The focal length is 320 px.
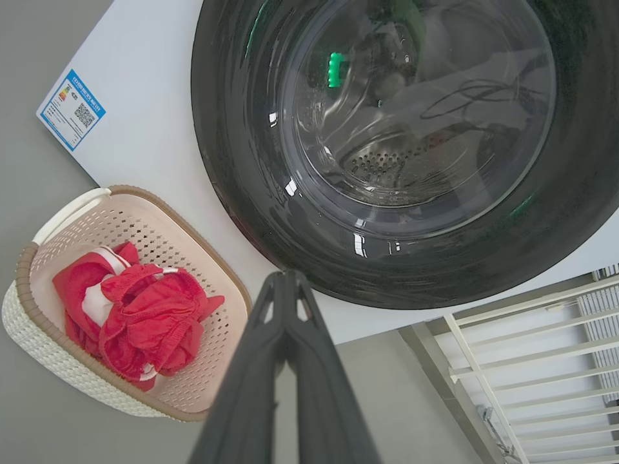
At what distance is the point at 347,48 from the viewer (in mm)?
340

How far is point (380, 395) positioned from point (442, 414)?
0.611 m

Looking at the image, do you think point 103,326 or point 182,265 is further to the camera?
point 182,265

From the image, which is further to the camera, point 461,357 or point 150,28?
point 461,357

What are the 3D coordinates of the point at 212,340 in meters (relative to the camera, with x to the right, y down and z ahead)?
(-0.150, 0.169, 0.486)

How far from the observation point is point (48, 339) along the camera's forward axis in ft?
0.927

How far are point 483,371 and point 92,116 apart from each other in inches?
68.24

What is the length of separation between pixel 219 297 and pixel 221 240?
0.309ft

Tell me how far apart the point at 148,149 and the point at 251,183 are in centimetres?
16.5

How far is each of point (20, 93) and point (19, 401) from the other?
43.7 centimetres

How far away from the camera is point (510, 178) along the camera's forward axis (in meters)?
0.356

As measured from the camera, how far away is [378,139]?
0.385 m

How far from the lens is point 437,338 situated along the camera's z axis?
1.517 metres

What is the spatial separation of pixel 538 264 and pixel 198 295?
394mm

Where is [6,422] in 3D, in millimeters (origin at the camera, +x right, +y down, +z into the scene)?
(-318, 201, 306)

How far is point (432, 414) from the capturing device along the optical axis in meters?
1.371

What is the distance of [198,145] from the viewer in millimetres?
407

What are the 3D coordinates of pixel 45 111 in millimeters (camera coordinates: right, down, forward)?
(-385, -176, 429)

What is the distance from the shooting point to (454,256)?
0.395 metres

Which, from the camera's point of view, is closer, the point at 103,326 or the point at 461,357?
the point at 103,326

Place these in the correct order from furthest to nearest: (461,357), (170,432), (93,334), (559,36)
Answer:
(461,357)
(170,432)
(93,334)
(559,36)

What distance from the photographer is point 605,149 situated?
0.964ft

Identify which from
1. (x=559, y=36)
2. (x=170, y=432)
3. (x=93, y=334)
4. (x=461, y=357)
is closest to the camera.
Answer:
(x=559, y=36)
